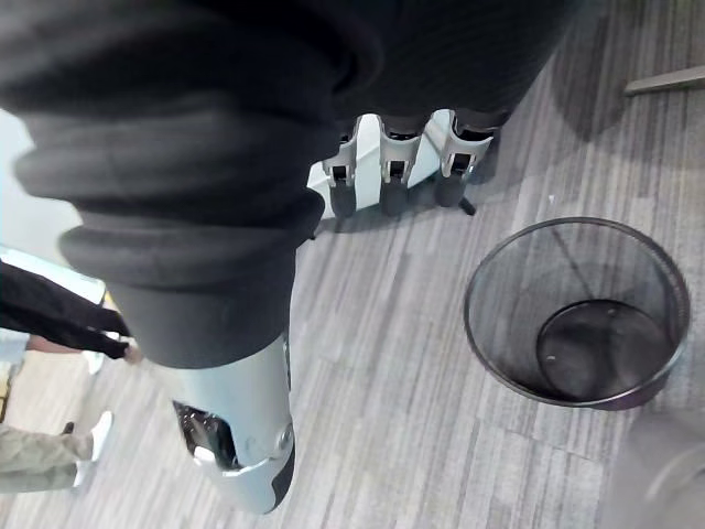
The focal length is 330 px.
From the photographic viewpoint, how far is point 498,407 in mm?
629

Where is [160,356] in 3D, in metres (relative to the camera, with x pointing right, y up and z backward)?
(-0.036, -0.016, -0.065)

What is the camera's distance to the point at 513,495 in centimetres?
55.6

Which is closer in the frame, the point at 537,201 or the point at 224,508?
the point at 537,201

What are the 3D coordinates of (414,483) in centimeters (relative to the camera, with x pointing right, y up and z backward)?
(14.1, -41.1, -66.5)

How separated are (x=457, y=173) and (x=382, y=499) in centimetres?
74.4

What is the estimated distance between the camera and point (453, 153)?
0.444 ft

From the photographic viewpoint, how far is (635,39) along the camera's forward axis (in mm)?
715

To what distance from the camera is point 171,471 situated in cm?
130.9

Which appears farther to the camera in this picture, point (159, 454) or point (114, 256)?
point (159, 454)

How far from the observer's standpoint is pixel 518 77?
0.278ft

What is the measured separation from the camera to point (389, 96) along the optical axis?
0.083m

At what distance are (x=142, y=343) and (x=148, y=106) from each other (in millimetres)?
44

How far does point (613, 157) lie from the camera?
661 mm

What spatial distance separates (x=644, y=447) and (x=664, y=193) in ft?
1.427

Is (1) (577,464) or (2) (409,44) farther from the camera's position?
(1) (577,464)

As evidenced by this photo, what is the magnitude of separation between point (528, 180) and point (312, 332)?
0.732 metres
